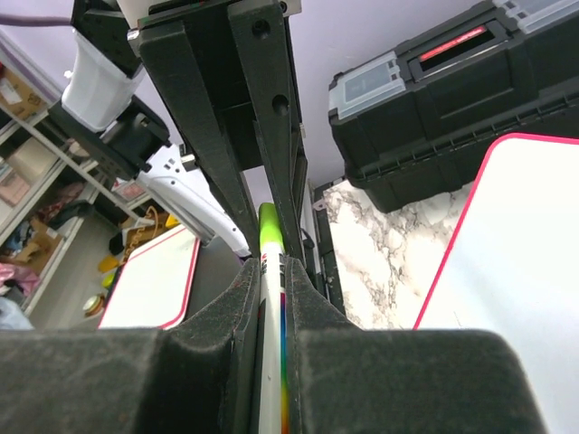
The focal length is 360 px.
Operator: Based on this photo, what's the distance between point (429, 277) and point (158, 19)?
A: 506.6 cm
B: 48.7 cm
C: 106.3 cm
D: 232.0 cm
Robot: B
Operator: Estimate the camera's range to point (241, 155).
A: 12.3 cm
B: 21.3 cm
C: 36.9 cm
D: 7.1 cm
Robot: B
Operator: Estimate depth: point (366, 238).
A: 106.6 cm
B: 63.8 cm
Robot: B
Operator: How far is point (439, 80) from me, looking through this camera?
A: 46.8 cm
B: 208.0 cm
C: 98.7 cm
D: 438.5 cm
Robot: A
